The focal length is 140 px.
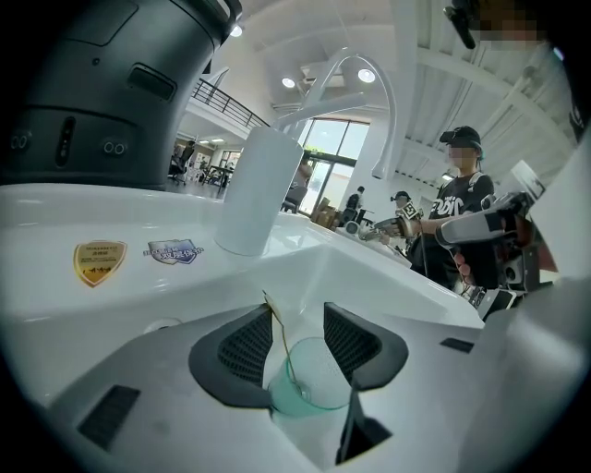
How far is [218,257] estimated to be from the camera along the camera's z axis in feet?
0.350

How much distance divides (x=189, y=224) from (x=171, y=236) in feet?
0.106

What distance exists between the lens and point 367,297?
242mm

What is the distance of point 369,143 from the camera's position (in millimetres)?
3841

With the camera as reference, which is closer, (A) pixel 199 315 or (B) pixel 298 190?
(A) pixel 199 315

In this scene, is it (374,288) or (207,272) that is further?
(374,288)

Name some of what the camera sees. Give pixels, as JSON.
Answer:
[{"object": "cup", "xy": [319, 378]}, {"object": "spoon", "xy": [272, 309]}]

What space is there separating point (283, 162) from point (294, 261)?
0.416 feet

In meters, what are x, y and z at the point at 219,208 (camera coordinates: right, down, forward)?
(-0.095, -0.034, 0.155)

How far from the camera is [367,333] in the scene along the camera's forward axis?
2.13 inches

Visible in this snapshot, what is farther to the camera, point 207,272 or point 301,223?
point 301,223

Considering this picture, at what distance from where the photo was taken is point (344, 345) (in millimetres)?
67

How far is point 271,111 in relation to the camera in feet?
16.145

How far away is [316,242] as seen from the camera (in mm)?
269

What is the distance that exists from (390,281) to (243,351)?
26.7 centimetres

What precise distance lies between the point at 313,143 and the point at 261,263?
20.643 feet

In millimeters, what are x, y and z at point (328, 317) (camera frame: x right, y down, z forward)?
(21, 56, 86)

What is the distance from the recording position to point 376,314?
0.228 m
